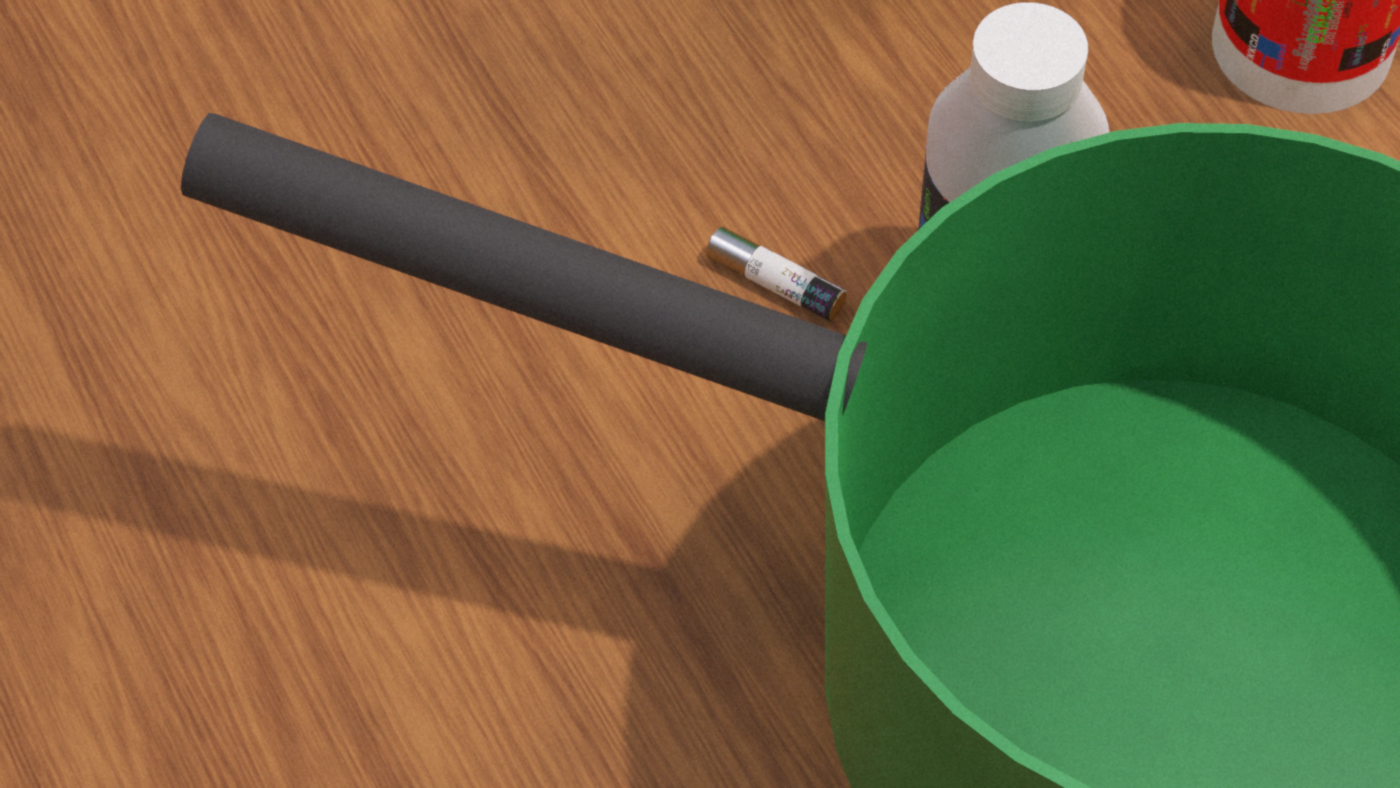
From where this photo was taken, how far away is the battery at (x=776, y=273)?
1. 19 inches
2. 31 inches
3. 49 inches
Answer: 2
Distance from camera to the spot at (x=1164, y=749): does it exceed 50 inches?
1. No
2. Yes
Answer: 1
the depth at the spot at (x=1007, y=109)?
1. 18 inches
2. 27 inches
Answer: 2
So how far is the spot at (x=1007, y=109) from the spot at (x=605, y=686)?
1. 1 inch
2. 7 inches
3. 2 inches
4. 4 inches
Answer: 2
